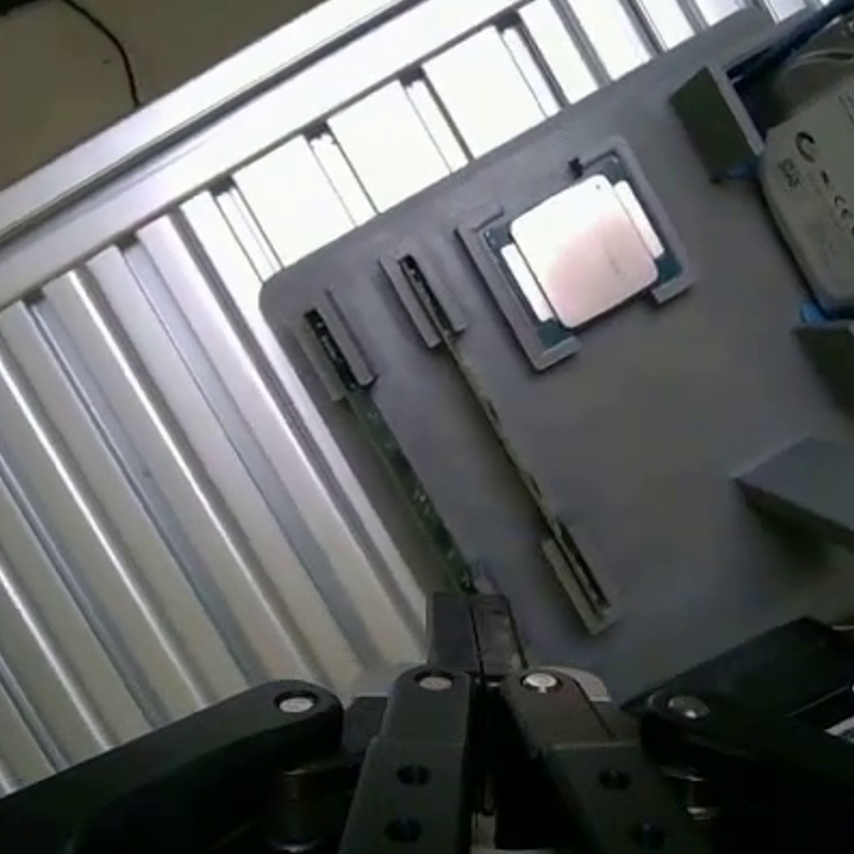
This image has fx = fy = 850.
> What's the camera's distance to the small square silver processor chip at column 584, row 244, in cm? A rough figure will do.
The depth is 29 cm.
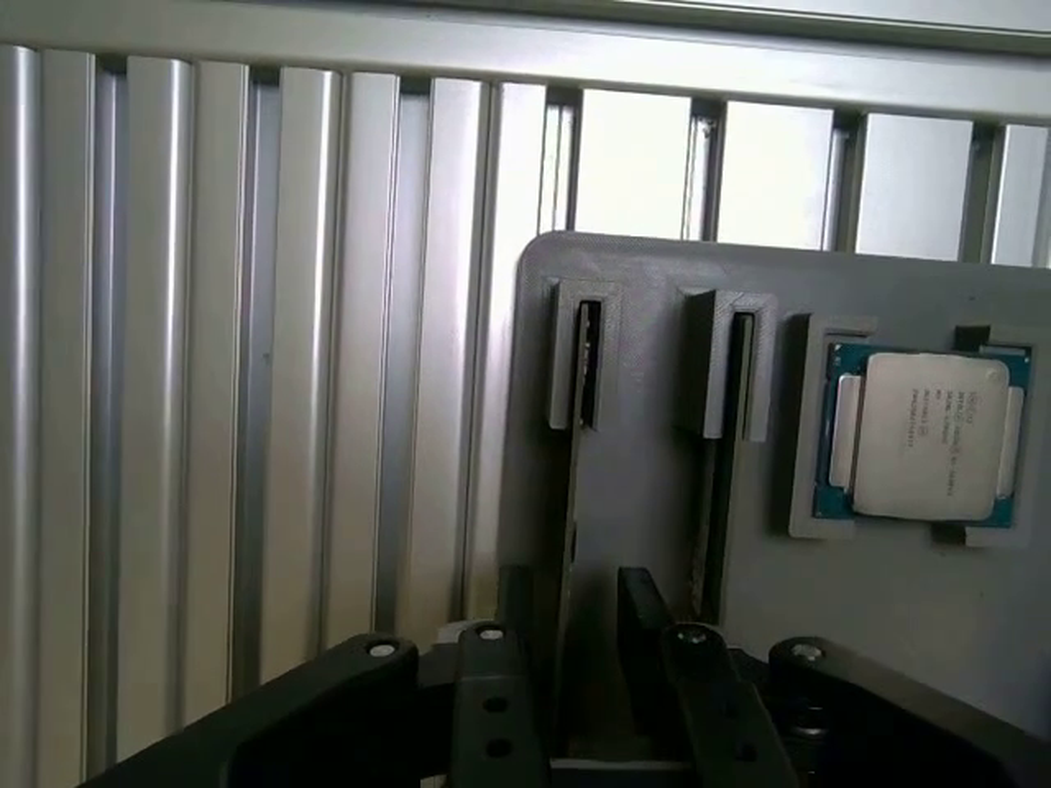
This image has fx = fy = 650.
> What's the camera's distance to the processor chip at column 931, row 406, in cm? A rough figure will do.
The depth is 16 cm.
